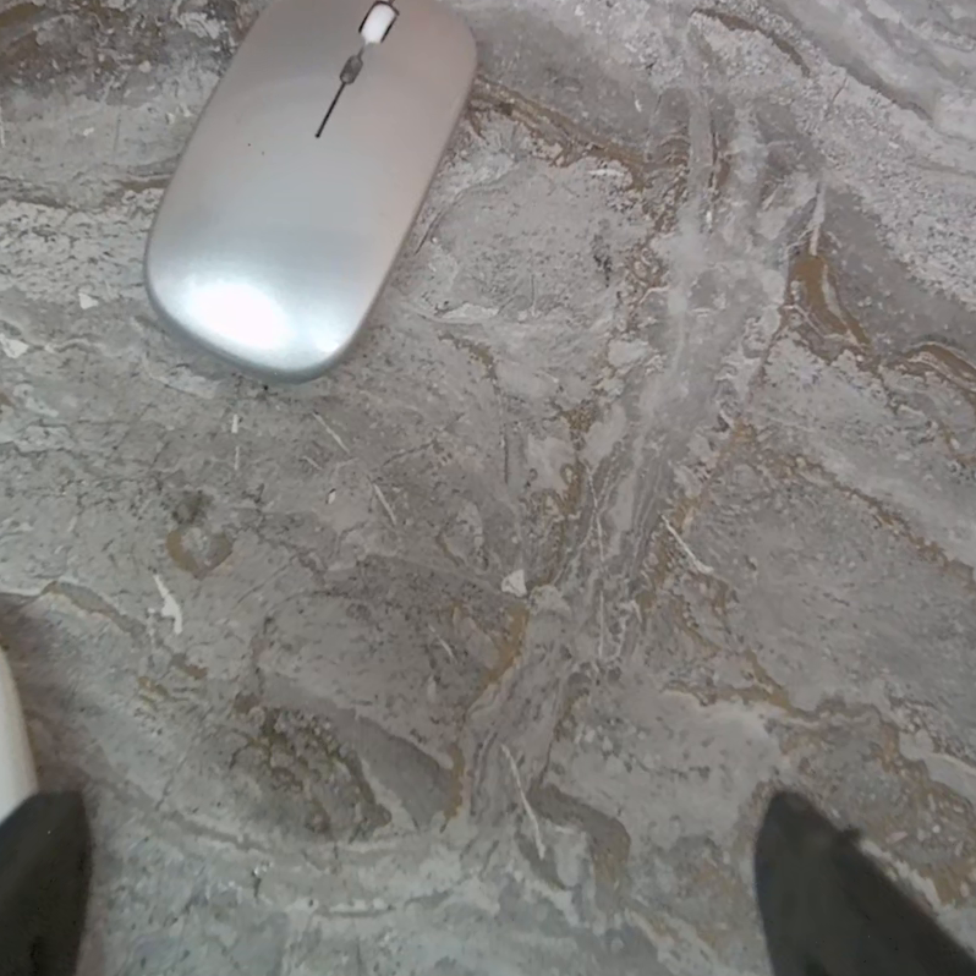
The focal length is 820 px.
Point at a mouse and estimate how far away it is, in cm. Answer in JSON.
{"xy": [310, 160], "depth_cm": 19.6}
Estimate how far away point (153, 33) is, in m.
0.228
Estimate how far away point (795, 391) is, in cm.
22.7
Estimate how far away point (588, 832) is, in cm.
18.8
